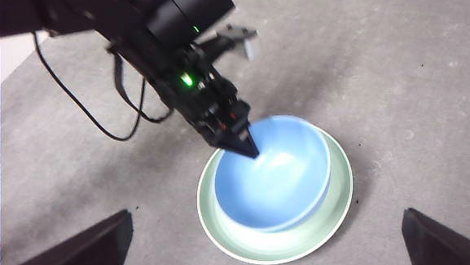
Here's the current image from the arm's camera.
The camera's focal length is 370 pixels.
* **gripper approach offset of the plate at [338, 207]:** 28 centimeters
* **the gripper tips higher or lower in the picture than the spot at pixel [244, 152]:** lower
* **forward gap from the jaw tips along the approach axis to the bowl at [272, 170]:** 32 centimeters
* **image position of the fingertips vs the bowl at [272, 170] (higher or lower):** lower
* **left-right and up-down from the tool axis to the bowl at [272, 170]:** 1 centimeter right, 14 centimeters down
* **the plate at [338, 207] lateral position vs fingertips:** 9 centimeters right
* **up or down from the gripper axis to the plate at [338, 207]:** down
